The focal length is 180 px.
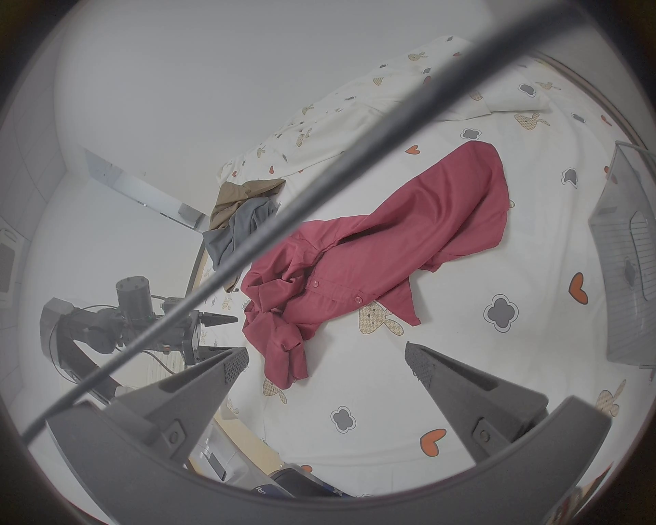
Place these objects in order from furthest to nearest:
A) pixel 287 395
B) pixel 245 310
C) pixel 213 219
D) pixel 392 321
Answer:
pixel 213 219 > pixel 245 310 > pixel 287 395 > pixel 392 321

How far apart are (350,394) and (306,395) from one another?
0.096 meters

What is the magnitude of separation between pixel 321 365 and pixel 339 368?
0.130ft

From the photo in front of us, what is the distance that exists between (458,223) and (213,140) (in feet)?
5.075

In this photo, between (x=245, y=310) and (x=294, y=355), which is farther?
(x=245, y=310)

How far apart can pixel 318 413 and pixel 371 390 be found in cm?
11.8

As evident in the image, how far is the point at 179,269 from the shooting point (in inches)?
95.18

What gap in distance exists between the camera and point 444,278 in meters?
0.229

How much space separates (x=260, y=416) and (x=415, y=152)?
723mm

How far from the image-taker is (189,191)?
5.066 feet

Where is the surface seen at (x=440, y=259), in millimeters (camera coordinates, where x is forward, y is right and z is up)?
(230, 164, 4)

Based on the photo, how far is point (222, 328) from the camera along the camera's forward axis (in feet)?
1.919

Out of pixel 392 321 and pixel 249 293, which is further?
pixel 249 293

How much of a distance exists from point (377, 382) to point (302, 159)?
72.1 centimetres

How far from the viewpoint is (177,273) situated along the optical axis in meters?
2.380

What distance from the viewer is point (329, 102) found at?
0.652 metres

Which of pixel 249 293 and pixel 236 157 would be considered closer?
pixel 249 293

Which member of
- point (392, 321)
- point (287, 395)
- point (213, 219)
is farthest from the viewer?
point (213, 219)

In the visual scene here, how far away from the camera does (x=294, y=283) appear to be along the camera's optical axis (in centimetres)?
35.5

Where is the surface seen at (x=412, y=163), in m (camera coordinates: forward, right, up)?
(0.332, 0.185, 0.216)

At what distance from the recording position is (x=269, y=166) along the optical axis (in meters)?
0.817

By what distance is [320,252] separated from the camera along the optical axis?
35.3 cm

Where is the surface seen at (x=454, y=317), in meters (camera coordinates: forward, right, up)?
(0.203, 0.172, -0.074)
